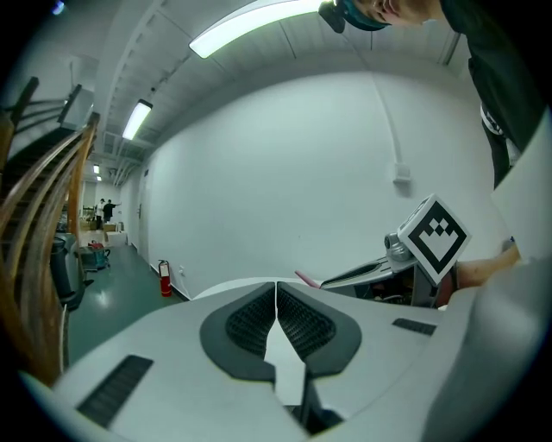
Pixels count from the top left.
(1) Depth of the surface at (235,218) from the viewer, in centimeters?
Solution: 92.0
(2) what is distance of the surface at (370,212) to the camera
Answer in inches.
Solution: 22.7
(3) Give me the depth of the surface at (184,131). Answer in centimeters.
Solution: 139.5
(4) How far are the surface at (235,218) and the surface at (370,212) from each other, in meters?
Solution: 0.845
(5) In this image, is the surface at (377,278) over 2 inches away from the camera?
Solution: yes
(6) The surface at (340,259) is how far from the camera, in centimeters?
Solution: 62.8
